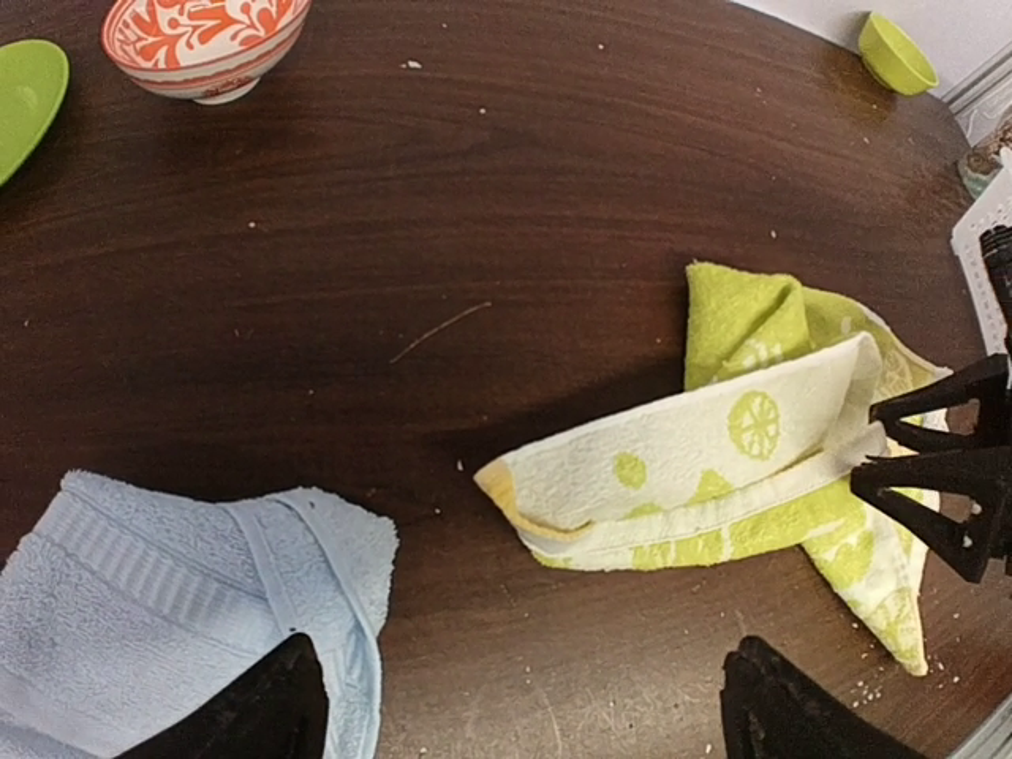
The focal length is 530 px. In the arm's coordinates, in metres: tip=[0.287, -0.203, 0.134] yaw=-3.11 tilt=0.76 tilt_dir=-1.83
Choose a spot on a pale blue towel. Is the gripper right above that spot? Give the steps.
Pale blue towel: at (143, 600)
Going straight down, the gripper lands at: (444, 608)
Gap right in the picture ≈ -0.110 m
Gap up in the picture ≈ -0.003 m
Picture right, in the arm's axes = (cos(yaw), sin(yaw)) = (cos(-3.11), sin(-3.11)) = (-1.000, -0.032)
Picture up, in the arm's axes = (-sin(yaw), cos(yaw)) = (0.032, -1.000)
Move = gap right × picture right + gap up × picture up = -0.110 × (-1.000, -0.032) + (-0.003) × (0.032, -1.000) = (0.110, 0.007) m
Target = tip + move = (0.287, -0.203) + (0.110, 0.007) = (0.397, -0.196) m
Distance to move = √(0.110² + 0.007²) = 0.110 m
Lined up (within 0.02 m)? 0.110 ≥ 0.02, so no
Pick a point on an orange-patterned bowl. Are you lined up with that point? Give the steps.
Orange-patterned bowl: at (206, 51)
Going straight down, the gripper lands at: (444, 608)
Gap right in the picture ≈ -0.164 m
Gap up in the picture ≈ 0.280 m
Picture right, in the arm's axes = (cos(yaw), sin(yaw)) = (cos(-3.11), sin(-3.11)) = (-1.000, -0.032)
Picture up, in the arm's axes = (-sin(yaw), cos(yaw)) = (0.032, -1.000)
Move = gap right × picture right + gap up × picture up = -0.164 × (-1.000, -0.032) + 0.280 × (0.032, -1.000) = (0.173, -0.275) m
Target = tip + move = (0.287, -0.203) + (0.173, -0.275) = (0.460, -0.478) m
Distance to move = √(0.173² + (-0.275)²) = 0.325 m
Lined up (within 0.02 m)? 0.325 ≥ 0.02, so no
